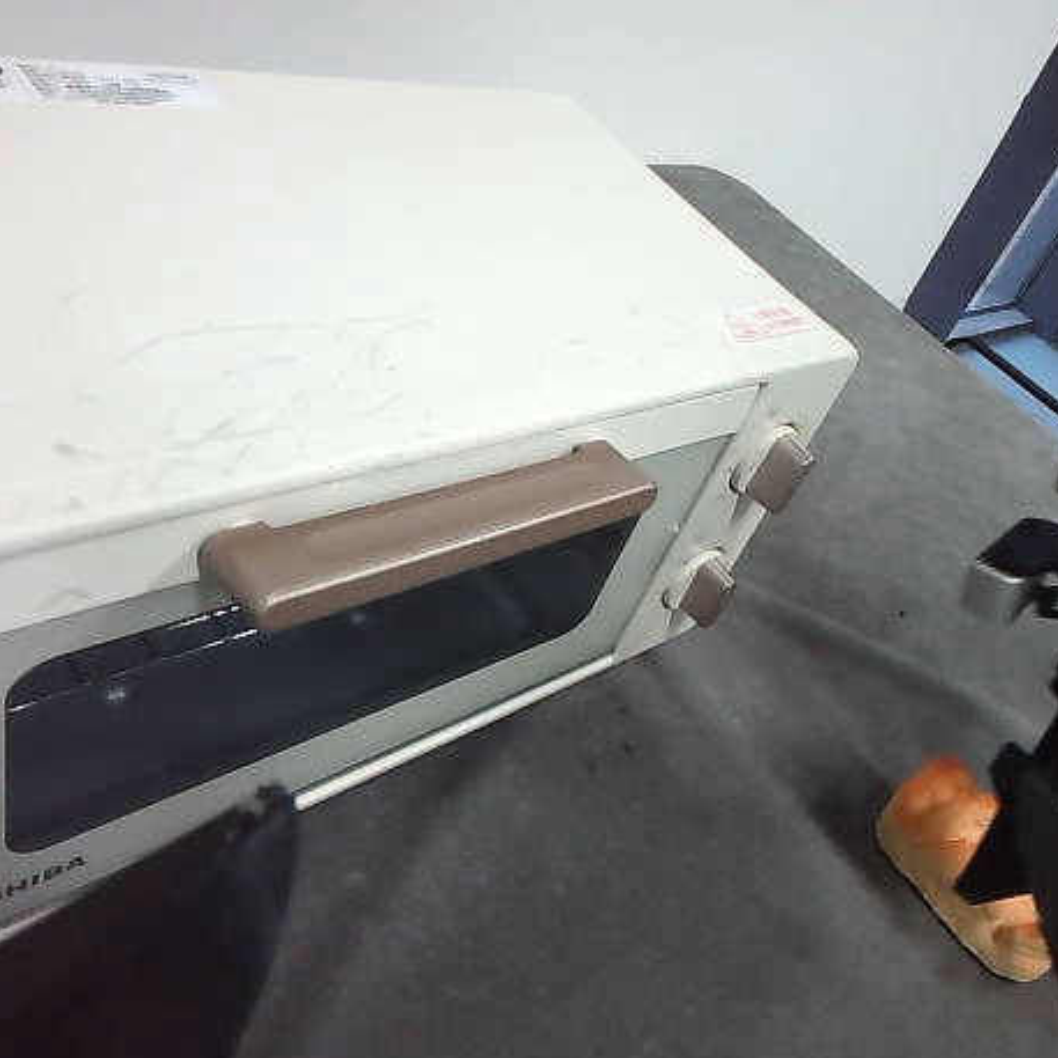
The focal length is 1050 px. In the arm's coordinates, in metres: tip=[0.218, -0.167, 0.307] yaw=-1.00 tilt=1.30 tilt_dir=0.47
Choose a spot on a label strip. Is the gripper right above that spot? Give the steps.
Label strip: at (56, 79)
Where the gripper would land: below the picture
Offset right in the picture ≈ -0.192 m
Offset up in the picture ≈ 0.289 m
Picture right, in the arm's axes = (cos(yaw), sin(yaw)) = (cos(-1.00), sin(-1.00)) = (0.540, -0.841)
Picture up, in the arm's axes = (-sin(yaw), cos(yaw)) = (0.841, 0.540)
Move = offset right * picture right + offset up * picture up = -0.192 * (0.540, -0.841) + 0.289 * (0.841, 0.540) = (0.139, 0.318) m
Goal = tip + move = (0.218, -0.167) + (0.139, 0.318) = (0.357, 0.151) m
Length of the move = sqrt(0.139^2 + 0.318^2) = 0.347 m
Lined up (within 0.02 m)? 0.347 >= 0.02, so no
